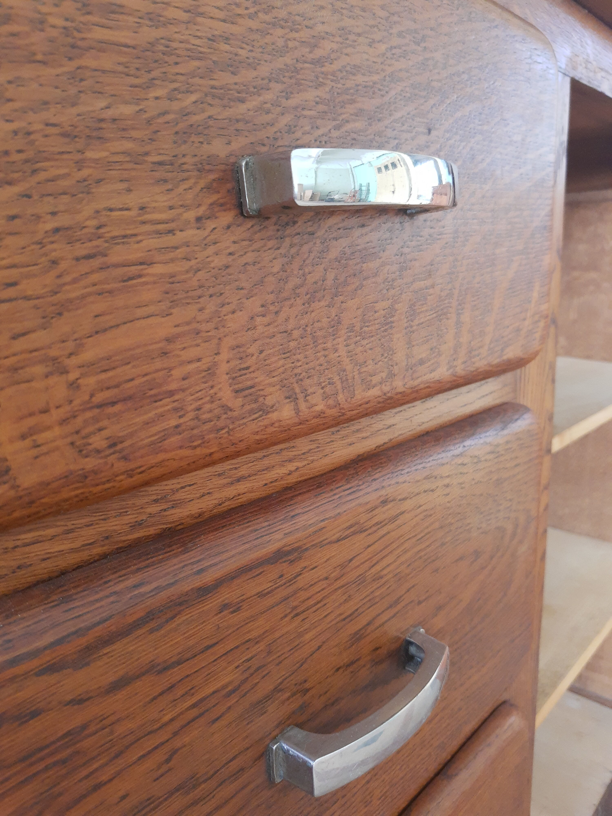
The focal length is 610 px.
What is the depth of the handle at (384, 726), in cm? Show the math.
Opposite edges: (272, 781), (447, 645)
True span ~ 9.0 cm
Span in pixels = sqrt((447 - 272)**2 + (781 - 645)**2) = 222 px
Depth = focal length * true span / span in pixels = 610 * 9.0 / 222 = 24.7 cm
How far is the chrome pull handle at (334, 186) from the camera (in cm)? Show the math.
Opposite edges: (238, 182), (458, 178)
True span ~ 7.4 cm
Span in pixels = sqrt((458 - 238)**2 + (182 - 178)**2) = 220 px
Depth = focal length * true span / span in pixels = 610 * 7.4 / 220 = 20.5 cm
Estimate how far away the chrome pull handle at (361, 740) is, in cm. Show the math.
Opposite edges: (273, 782), (448, 647)
True span ~ 9.0 cm
Span in pixels = sqrt((448 - 273)**2 + (782 - 647)**2) = 221 px
Depth = focal length * true span / span in pixels = 610 * 9.0 / 221 = 24.8 cm
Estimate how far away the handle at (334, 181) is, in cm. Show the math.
Opposite edges: (238, 182), (458, 178)
True span ~ 7.4 cm
Span in pixels = sqrt((458 - 238)**2 + (182 - 178)**2) = 220 px
Depth = focal length * true span / span in pixels = 610 * 7.4 / 220 = 20.5 cm
